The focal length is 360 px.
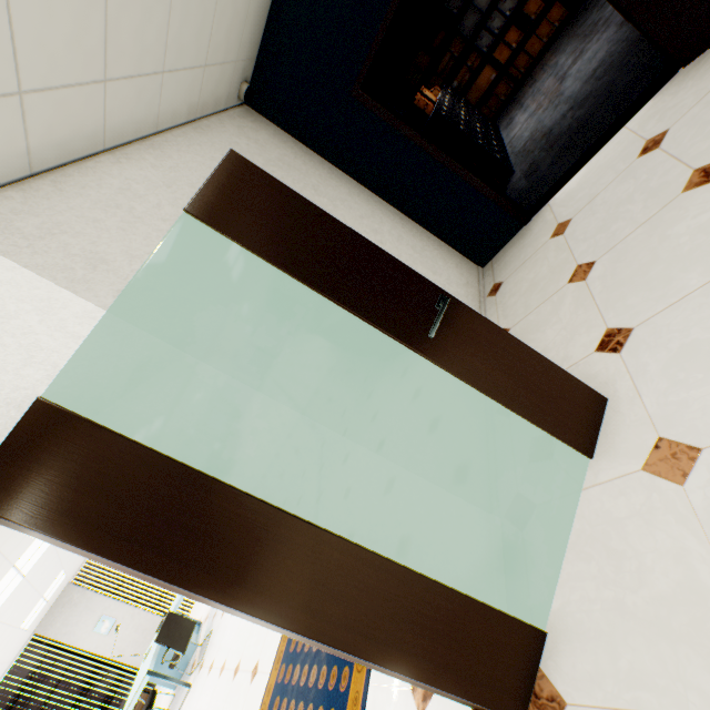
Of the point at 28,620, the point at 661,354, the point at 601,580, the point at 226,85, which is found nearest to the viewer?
the point at 601,580

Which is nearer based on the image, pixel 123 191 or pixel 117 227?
pixel 117 227

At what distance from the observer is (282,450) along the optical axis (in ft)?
5.25

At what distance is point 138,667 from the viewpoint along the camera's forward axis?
827 centimetres

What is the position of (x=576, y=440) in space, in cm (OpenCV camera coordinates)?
(104, 41, 167)

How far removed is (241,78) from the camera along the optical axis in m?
3.17

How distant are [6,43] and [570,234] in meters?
3.41

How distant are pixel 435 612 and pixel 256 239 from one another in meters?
1.57

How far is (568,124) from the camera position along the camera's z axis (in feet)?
13.2

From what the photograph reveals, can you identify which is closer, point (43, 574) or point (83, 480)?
point (83, 480)

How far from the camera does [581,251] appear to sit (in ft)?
8.52

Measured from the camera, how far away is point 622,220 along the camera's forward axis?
7.80 feet

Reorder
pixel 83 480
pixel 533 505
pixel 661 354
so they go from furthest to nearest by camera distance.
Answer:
pixel 533 505 → pixel 661 354 → pixel 83 480

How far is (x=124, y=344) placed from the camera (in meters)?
1.53

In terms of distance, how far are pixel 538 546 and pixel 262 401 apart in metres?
1.50

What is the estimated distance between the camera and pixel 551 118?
460cm

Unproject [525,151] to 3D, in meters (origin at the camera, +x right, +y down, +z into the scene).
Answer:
(2.33, -2.78, 4.85)

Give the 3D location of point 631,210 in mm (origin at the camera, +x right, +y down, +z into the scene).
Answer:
(1833, -959, 2352)

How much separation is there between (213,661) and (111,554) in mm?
6129

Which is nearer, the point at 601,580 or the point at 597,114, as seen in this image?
the point at 601,580

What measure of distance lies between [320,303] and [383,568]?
155 centimetres

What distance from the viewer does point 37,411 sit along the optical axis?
1.06 meters

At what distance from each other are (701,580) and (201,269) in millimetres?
2468
